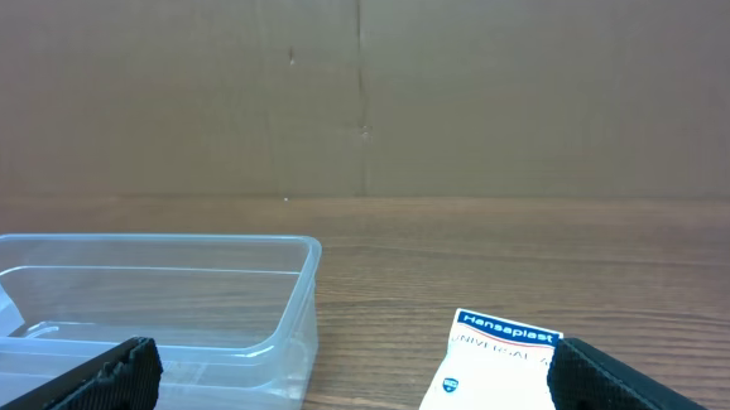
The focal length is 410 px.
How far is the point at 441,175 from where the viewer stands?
622 mm

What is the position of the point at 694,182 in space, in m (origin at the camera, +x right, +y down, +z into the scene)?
(0.452, -0.031, 0.577)

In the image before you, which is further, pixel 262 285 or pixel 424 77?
pixel 424 77

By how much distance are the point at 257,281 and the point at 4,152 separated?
0.689m

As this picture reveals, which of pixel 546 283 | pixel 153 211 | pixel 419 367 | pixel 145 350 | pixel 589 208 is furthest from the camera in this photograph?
pixel 153 211

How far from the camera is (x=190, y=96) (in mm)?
625

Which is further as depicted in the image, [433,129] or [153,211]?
[153,211]

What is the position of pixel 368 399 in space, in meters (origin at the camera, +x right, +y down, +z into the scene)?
(0.002, 0.145, 0.303)

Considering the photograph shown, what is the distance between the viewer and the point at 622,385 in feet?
0.236

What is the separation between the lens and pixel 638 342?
34.1 centimetres

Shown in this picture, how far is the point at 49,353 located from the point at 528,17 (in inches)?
23.08

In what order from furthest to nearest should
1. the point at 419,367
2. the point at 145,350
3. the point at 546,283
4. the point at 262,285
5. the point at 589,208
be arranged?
the point at 589,208 > the point at 546,283 > the point at 262,285 > the point at 419,367 > the point at 145,350

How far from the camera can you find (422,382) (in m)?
0.314

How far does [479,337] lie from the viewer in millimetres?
300

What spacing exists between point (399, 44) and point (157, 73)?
0.371 m

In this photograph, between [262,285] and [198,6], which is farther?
[198,6]

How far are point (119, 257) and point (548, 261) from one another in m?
0.433

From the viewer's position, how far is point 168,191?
69.9cm

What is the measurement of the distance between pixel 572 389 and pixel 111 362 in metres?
0.093

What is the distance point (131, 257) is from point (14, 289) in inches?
4.88

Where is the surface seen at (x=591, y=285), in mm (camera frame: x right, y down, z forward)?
(225, 81, 413)

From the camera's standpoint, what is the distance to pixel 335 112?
1.989ft

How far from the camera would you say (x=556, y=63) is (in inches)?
21.29
